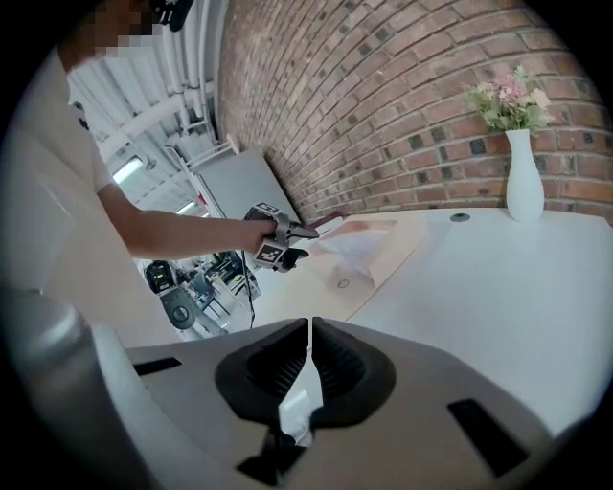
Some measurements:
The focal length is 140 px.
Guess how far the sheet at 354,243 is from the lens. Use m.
About 0.507 m
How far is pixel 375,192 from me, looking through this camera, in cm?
About 62.8 cm
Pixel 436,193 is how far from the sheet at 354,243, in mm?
About 362 mm
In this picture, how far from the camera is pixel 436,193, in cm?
About 40.4 cm
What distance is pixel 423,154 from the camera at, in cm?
About 36.4 cm
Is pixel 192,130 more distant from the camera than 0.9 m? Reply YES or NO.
YES
